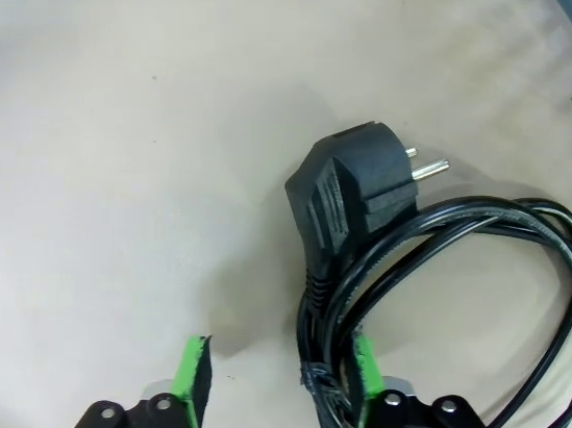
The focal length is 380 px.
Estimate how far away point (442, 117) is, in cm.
13.2
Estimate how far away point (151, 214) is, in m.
0.15
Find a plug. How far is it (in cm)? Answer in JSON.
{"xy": [354, 185], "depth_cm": 10.7}
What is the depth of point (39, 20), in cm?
12.8
